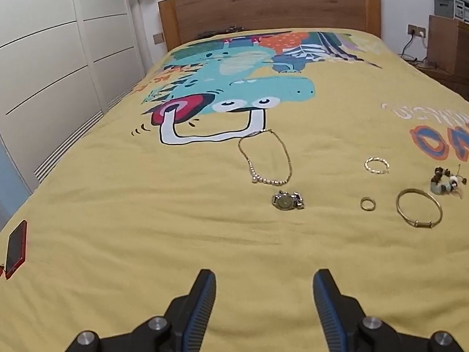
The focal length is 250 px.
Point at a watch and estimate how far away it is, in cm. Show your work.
Position in the image: (288, 201)
Endpoints: (272, 200), (303, 200)
Apparent span = 303 - 272 = 31 px
True span ≈ 4.0 cm
Distance from the camera = focal length * true span / apparent span = 250 * 4.0 / 31 = 32.3 cm
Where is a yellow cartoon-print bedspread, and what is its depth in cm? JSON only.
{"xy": [145, 219], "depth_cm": 32.9}
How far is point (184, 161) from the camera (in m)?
0.421
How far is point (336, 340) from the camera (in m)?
0.075
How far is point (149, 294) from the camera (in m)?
0.247
